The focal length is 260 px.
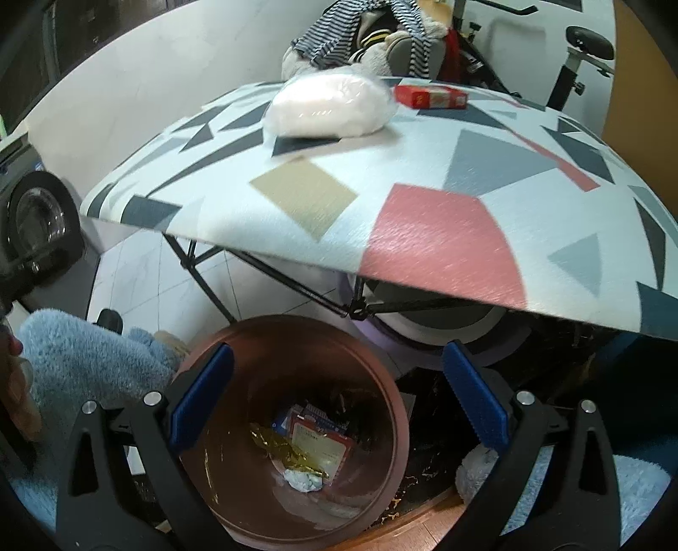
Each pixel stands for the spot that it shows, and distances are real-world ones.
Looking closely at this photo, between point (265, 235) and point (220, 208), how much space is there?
0.051 m

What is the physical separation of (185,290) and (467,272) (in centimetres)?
89.5

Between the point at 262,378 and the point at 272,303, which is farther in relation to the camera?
the point at 272,303

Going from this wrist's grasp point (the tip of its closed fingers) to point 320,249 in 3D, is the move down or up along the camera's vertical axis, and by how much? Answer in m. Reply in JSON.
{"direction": "up", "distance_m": 0.048}

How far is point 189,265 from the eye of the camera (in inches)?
19.14

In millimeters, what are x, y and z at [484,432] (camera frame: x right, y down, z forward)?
(48, 54, 65)

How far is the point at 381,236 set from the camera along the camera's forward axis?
0.429ft

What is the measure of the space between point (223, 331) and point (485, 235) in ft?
0.905

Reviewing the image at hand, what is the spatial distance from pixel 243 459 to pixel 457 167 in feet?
1.575

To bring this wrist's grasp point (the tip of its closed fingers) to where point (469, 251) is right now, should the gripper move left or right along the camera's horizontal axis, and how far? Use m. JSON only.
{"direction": "right", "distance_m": 0.063}

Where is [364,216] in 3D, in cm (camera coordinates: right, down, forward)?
(1.3, -3.0, 13.9)

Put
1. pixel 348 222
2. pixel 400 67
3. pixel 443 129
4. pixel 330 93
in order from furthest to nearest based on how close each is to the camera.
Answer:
pixel 400 67, pixel 443 129, pixel 330 93, pixel 348 222

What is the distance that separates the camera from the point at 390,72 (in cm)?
57.0

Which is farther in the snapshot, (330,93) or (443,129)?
(443,129)

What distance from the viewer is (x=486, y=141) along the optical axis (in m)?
0.196

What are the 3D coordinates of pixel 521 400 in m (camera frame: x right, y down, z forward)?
(0.059, 0.042, 0.062)

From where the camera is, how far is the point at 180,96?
78.8cm

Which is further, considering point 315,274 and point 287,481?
point 315,274

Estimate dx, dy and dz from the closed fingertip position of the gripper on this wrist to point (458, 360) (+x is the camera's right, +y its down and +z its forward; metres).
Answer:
(0.048, 0.000, -0.035)

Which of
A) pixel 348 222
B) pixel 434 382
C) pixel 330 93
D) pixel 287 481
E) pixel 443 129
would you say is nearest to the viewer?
pixel 348 222

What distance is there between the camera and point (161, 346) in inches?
15.99

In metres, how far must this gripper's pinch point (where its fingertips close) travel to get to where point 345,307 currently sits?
0.248

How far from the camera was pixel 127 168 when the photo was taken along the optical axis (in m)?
0.308

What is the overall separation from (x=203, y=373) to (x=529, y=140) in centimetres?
34.0

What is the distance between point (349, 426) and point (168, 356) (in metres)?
0.357

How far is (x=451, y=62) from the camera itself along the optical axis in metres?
0.659

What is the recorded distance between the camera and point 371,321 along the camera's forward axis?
1.452ft
